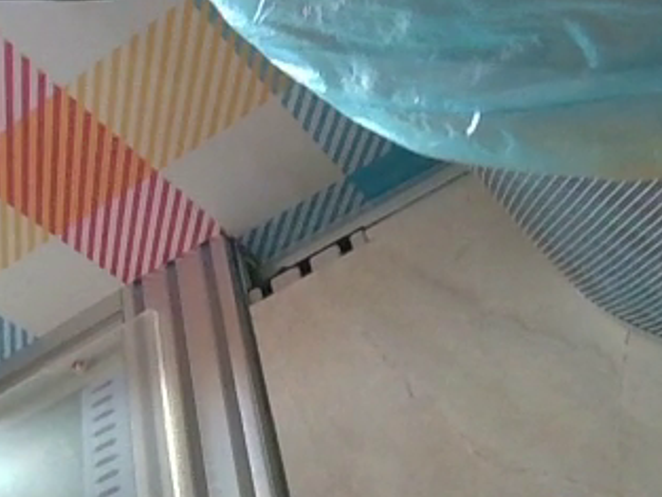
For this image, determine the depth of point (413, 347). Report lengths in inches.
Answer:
17.6 in
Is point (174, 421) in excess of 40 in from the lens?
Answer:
nope
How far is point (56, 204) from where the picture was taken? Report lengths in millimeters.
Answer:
506 mm
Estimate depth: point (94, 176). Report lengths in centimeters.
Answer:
49.7 cm
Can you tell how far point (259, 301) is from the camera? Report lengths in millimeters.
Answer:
529 mm
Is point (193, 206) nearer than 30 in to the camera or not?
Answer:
yep
